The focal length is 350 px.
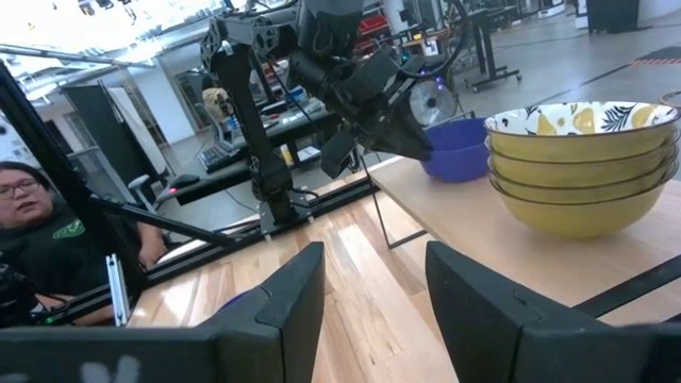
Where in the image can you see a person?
(32,213)

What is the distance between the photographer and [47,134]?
634 mm

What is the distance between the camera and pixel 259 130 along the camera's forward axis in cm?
71.1

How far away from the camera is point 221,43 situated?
1.916 feet

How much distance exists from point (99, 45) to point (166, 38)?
29.27 inches

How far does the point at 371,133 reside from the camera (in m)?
0.403

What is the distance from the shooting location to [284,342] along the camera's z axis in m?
0.061

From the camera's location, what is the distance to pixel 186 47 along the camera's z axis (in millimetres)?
4254

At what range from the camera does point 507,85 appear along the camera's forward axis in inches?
154.84

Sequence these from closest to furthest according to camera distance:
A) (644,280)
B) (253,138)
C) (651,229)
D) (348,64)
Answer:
(644,280), (651,229), (348,64), (253,138)

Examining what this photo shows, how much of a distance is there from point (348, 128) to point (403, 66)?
0.102 metres

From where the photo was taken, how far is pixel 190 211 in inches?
50.92

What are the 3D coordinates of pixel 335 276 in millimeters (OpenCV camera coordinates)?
(-10, 139, 581)

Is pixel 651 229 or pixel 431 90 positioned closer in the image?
pixel 651 229

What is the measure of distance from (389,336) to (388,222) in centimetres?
28.3

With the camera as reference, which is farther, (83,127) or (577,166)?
(83,127)

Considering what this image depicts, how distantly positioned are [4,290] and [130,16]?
4.434m

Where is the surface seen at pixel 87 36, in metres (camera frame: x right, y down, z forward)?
(-2.960, -1.830, 3.972)
